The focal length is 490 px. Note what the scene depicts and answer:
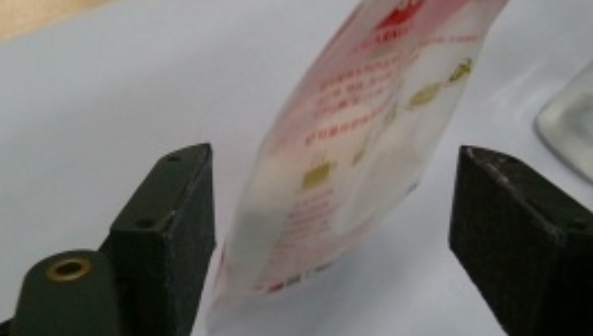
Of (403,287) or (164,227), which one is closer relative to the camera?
(164,227)

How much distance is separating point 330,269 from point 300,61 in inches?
5.86

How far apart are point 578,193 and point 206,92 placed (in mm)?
253

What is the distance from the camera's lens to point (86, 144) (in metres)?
0.263

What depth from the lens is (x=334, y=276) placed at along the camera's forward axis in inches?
10.05

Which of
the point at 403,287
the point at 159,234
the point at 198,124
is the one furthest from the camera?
the point at 198,124

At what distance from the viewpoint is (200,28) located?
1.079 ft

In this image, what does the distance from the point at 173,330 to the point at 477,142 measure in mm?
296

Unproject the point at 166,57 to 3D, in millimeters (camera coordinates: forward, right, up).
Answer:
(309, -83, 71)

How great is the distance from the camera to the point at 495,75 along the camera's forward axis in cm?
37.3

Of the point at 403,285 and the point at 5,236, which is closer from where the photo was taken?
the point at 5,236

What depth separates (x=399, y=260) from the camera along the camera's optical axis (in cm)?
26.9

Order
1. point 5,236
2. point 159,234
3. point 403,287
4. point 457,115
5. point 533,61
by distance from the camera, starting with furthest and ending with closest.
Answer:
point 533,61 > point 457,115 > point 403,287 > point 5,236 > point 159,234

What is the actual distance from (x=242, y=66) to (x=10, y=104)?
13.8cm

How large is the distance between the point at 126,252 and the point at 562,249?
0.064m

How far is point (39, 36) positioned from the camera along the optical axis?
0.969 ft

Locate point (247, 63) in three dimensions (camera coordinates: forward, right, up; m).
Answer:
(0.321, -0.033, 0.069)

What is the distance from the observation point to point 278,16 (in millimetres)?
352

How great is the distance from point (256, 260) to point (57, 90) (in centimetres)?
17.9

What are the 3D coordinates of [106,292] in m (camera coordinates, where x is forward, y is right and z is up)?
(0.064, -0.025, -0.017)

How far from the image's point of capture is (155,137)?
27.5 centimetres

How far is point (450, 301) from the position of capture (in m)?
0.263

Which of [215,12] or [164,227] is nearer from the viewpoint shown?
[164,227]
